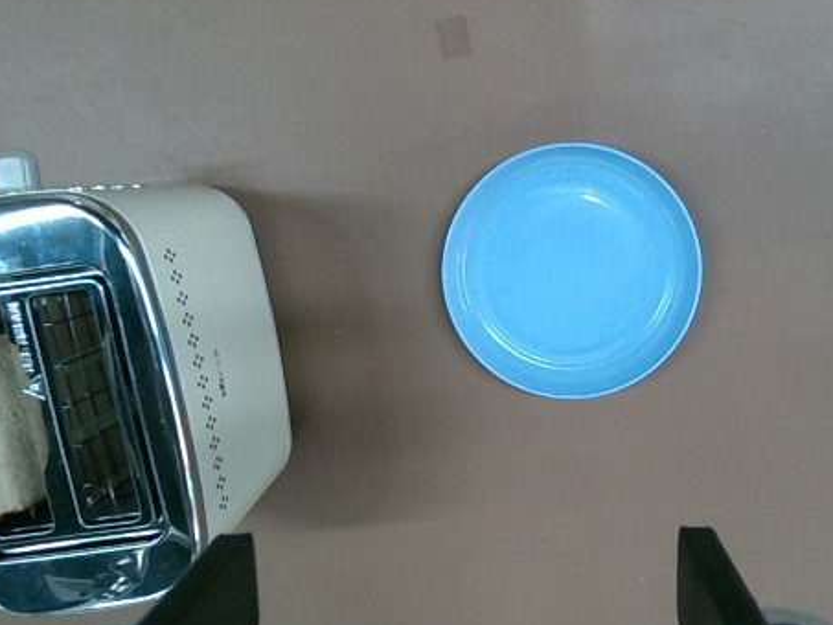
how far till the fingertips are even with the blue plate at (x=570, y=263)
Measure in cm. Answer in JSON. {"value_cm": 39.9}
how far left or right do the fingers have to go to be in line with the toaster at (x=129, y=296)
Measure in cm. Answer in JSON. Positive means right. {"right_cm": -20.4}
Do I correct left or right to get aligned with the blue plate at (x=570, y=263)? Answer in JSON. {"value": "right"}
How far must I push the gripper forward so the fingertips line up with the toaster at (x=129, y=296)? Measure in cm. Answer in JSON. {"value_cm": 23.0}
